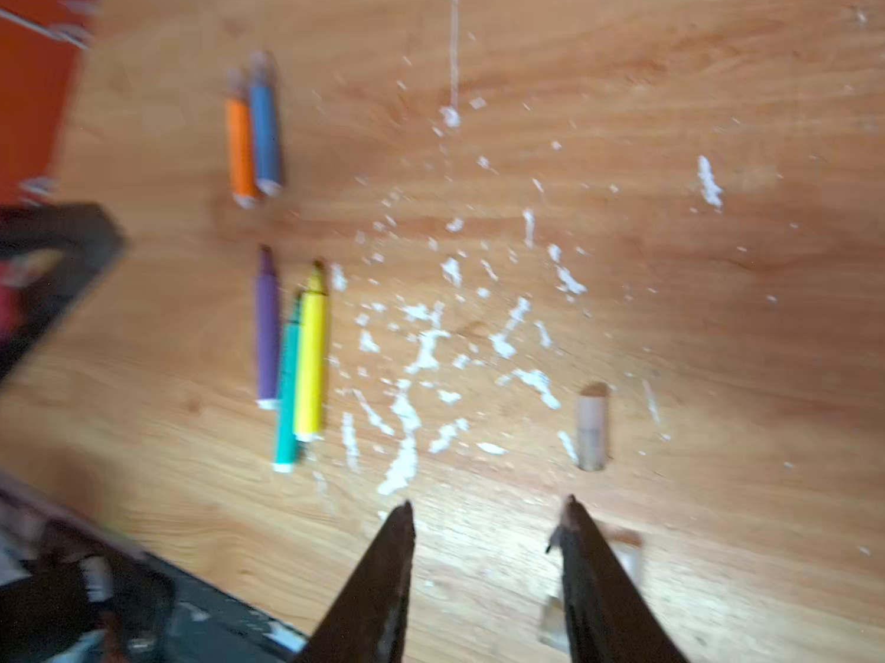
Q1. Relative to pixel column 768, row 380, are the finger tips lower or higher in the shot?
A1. Lower.

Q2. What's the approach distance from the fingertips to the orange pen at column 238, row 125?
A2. 32.7 cm.

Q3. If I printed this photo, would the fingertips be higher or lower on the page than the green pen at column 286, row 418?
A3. Lower.

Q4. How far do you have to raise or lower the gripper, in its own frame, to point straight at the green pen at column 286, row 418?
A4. 11.3 cm down.

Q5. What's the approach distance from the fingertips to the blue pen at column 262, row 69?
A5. 35.8 cm.

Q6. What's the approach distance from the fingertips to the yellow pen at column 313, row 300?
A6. 20.3 cm.

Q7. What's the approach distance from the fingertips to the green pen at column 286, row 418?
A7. 15.8 cm.

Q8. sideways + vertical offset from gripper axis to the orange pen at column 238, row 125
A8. 22.0 cm to the left; 5.6 cm up.

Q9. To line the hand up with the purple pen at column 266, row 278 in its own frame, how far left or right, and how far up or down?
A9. 17.3 cm to the left; 4.2 cm down.

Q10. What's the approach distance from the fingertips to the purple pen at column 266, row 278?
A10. 23.1 cm.

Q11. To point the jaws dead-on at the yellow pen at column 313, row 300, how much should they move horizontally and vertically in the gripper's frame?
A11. 12.6 cm to the left; 4.7 cm down.

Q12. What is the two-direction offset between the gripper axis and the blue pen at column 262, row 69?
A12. 20.3 cm to the left; 9.9 cm up.

